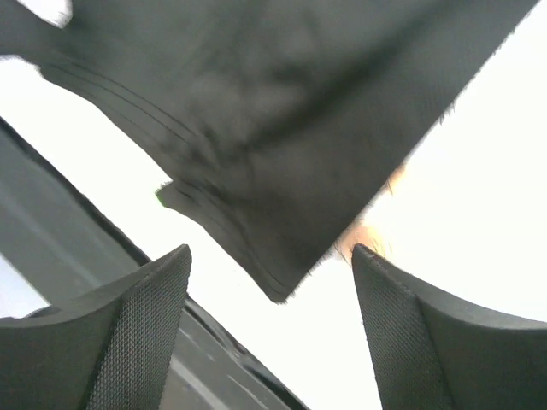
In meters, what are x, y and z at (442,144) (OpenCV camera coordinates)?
(0.072, -0.028, 0.143)

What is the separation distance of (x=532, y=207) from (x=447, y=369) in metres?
0.106

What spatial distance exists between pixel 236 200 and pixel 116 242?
0.112 m

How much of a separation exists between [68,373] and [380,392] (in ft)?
0.301

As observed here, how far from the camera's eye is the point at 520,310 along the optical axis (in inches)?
5.95

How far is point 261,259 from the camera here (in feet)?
0.646

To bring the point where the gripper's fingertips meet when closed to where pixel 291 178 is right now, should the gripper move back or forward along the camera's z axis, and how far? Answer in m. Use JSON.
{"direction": "forward", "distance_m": 0.025}

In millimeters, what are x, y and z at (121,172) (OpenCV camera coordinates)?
(-101, -24, 221)

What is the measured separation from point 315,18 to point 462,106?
0.240 feet

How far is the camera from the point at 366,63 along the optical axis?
0.145 m

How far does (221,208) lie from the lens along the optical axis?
19.8cm

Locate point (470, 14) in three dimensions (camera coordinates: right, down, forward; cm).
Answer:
(7.5, -7.4, 12.6)

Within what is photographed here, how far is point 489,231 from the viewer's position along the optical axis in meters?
0.146

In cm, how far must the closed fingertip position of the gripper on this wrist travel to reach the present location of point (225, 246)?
6.3

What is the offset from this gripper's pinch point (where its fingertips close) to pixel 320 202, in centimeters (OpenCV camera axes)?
(2.5, -2.2, 2.3)

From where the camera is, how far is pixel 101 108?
212mm

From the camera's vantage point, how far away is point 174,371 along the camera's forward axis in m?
0.265

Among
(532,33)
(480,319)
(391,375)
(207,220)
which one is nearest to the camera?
(480,319)

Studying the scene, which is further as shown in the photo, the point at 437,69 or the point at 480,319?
the point at 437,69

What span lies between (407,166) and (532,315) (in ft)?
0.288

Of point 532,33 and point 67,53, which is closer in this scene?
point 532,33

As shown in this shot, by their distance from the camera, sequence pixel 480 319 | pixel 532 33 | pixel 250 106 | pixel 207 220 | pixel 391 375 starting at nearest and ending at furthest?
1. pixel 480 319
2. pixel 391 375
3. pixel 532 33
4. pixel 250 106
5. pixel 207 220

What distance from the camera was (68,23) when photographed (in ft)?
0.660

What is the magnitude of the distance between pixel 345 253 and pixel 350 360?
6.9 centimetres

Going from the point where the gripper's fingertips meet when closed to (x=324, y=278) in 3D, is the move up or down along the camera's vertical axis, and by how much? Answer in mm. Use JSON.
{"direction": "down", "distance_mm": 19}

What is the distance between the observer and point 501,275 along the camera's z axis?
0.150 metres

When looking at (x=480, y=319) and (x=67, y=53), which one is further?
(x=67, y=53)
